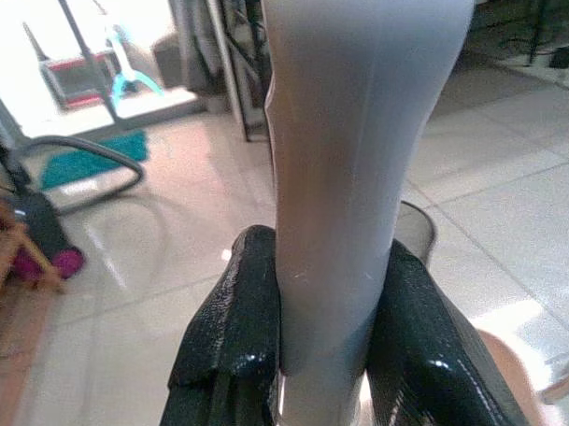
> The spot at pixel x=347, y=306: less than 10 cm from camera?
Yes
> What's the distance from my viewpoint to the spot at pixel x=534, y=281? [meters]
0.877 m or so.
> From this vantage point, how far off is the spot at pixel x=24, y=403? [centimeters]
It's 82.6 cm away.
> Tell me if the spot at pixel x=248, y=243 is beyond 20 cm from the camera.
No
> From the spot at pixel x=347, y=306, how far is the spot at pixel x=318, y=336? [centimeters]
About 0.9 cm, straight-line.
